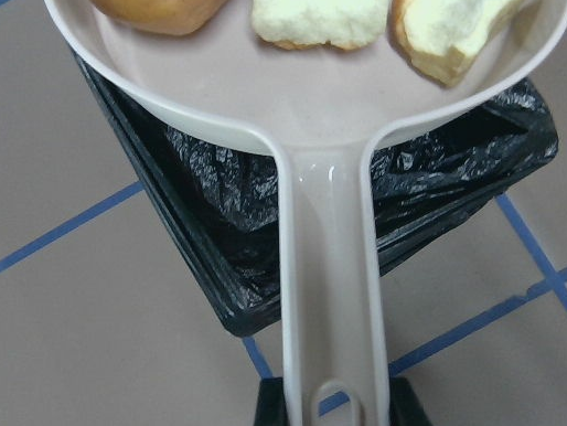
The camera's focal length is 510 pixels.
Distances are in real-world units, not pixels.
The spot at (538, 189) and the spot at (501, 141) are 13.5 centimeters apart.
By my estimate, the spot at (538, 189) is 40.8 centimeters from the camera.
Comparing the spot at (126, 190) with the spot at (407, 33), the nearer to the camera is the spot at (407, 33).
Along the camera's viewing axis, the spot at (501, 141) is 30.0 centimeters out.
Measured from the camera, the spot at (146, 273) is 43.4 centimeters away.
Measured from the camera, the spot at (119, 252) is 44.0 centimeters away.
